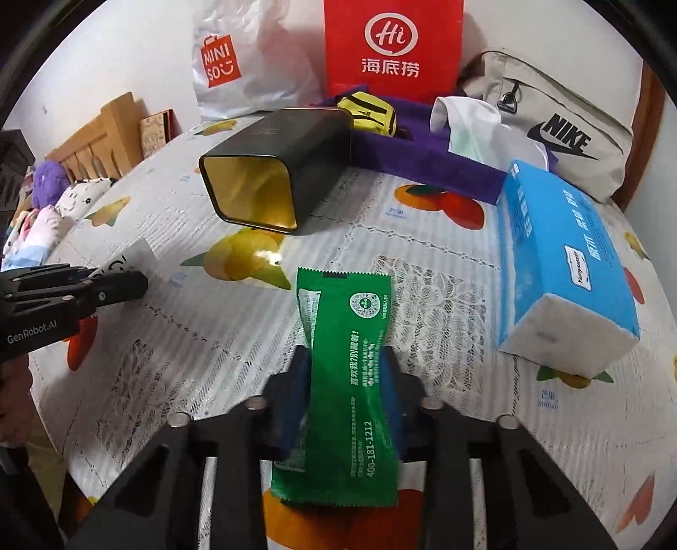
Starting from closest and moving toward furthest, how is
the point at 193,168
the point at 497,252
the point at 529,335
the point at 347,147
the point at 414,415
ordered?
the point at 414,415 < the point at 529,335 < the point at 497,252 < the point at 347,147 < the point at 193,168

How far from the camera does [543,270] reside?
0.095m

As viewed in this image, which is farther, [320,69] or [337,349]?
[320,69]

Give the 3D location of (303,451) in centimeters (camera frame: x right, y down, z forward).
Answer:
(-1.7, 6.9, 9.3)

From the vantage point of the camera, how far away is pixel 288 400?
0.081 meters

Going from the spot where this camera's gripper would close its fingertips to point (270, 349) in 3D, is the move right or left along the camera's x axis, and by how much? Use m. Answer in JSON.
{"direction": "left", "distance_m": 0.040}

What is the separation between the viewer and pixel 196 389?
11.4cm

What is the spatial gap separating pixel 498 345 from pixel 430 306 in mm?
48

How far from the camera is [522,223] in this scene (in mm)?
133

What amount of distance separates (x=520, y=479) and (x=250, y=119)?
52.3 cm

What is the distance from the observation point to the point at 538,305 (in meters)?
0.093

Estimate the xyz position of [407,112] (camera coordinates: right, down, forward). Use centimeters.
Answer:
(10.1, -28.0, 34.1)

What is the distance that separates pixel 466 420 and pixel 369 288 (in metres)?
0.091

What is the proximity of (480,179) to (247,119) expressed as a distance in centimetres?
39.6

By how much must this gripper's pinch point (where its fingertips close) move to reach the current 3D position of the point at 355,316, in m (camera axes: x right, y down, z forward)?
(0.005, -0.021, 0.005)

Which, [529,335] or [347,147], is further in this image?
[347,147]

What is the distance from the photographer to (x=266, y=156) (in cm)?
13.7

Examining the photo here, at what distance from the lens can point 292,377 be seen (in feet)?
0.310

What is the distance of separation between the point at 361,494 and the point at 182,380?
0.350 feet

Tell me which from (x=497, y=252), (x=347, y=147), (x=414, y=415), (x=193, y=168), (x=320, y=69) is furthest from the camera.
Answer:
(x=320, y=69)

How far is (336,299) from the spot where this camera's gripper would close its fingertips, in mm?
32

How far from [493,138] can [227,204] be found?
11.08 inches

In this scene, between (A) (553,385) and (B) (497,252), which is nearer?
(A) (553,385)

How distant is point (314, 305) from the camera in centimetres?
13.8

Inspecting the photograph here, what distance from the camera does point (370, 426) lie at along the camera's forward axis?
10.0cm

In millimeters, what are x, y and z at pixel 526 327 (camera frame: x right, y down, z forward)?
(91, 20, 106)

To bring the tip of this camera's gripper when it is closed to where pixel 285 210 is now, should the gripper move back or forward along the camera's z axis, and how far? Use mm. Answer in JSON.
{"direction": "forward", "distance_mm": 39}
